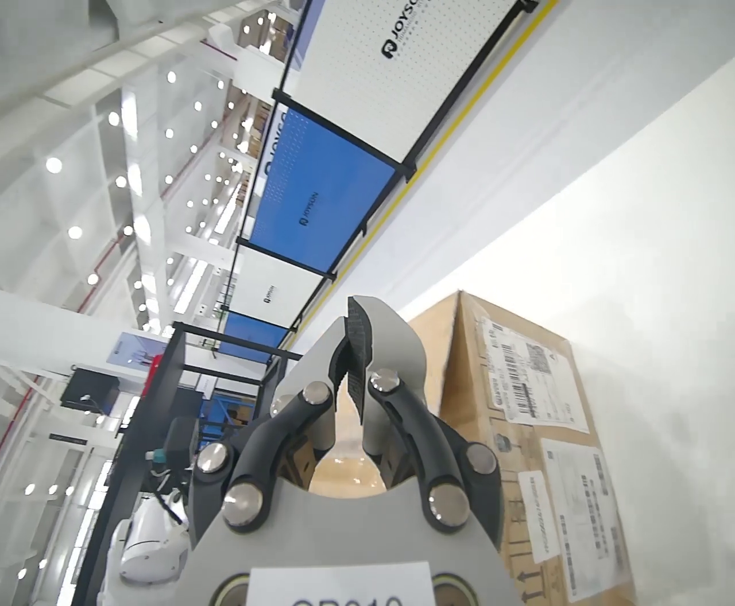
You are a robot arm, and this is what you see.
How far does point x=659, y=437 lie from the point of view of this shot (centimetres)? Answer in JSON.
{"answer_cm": 20.4}
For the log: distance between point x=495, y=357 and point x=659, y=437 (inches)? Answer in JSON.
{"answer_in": 6.1}
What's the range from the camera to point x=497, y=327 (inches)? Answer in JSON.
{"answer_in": 8.8}
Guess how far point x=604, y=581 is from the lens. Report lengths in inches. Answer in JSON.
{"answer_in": 6.5}
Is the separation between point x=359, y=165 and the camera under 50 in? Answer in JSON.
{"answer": false}
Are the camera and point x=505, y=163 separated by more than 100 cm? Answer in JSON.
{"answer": true}
